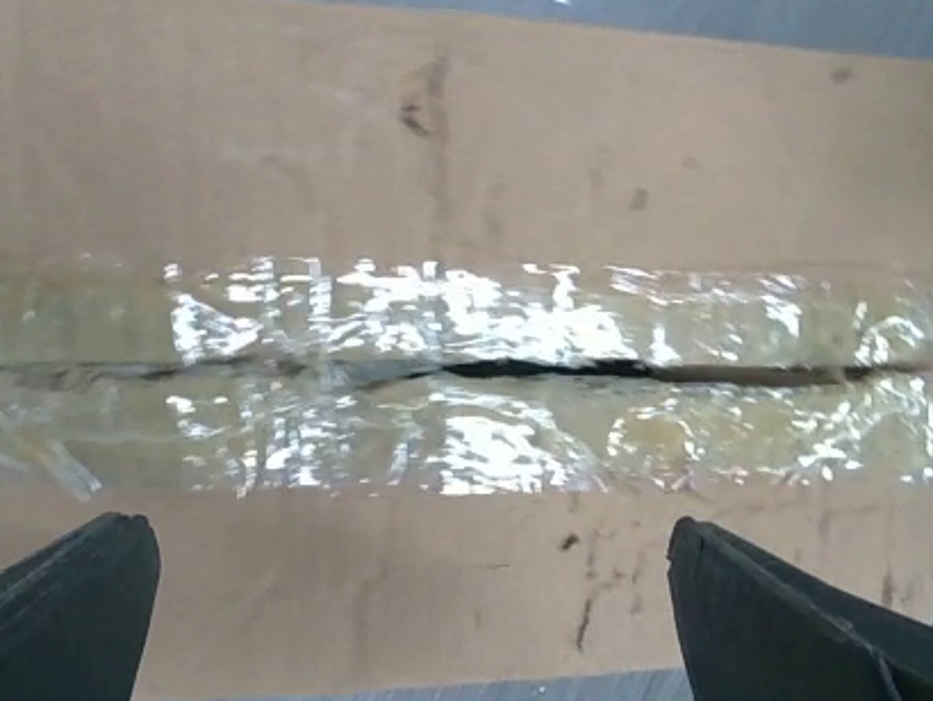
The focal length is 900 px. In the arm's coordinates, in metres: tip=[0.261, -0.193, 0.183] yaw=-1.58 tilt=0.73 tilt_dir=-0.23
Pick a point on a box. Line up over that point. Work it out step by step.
Box: at (117, 137)
Going straight down, the gripper lands at: (357, 453)
Offset right in the picture ≈ -0.052 m
Offset up in the picture ≈ 0.072 m
Picture right, in the arm's axes = (cos(yaw), sin(yaw)) = (cos(-1.58), sin(-1.58)) = (-0.009, -1.000)
Picture up, in the arm's axes = (-sin(yaw), cos(yaw)) = (1.000, -0.009)
Move = offset right * picture right + offset up * picture up = -0.052 * (-0.009, -1.000) + 0.072 * (1.000, -0.009) = (0.072, 0.051) m
Goal = tip + move = (0.261, -0.193) + (0.072, 0.051) = (0.333, -0.142) m
Length of the move = sqrt(0.072^2 + 0.051^2) = 0.088 m
Lined up before the move (within 0.02 m)? 0.088 >= 0.02, so no
